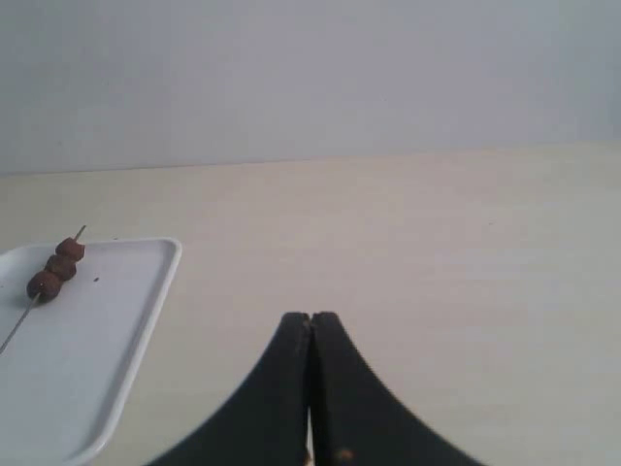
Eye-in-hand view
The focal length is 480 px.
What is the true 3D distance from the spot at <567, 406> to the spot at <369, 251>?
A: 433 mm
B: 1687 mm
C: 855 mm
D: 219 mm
D
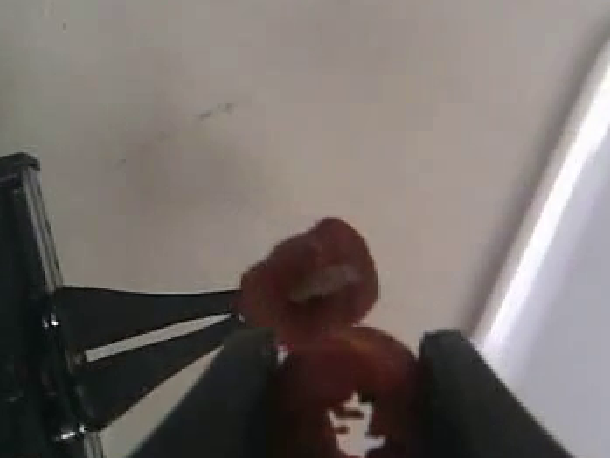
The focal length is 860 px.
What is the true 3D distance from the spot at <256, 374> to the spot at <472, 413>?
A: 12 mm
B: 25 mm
B
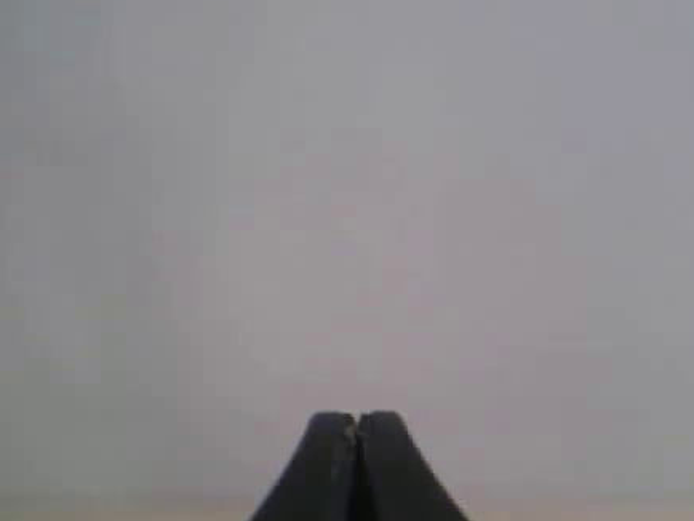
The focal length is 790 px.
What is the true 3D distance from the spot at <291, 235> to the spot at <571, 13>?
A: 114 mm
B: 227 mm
B
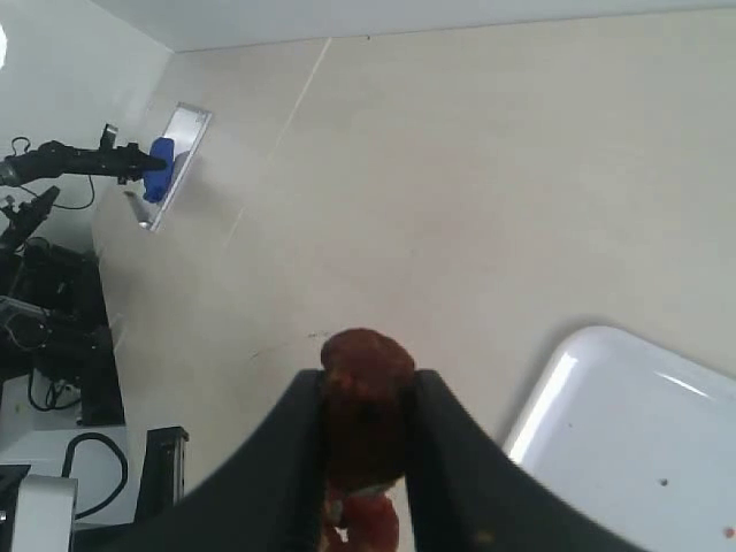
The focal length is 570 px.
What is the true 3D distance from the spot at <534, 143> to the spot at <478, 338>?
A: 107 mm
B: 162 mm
B
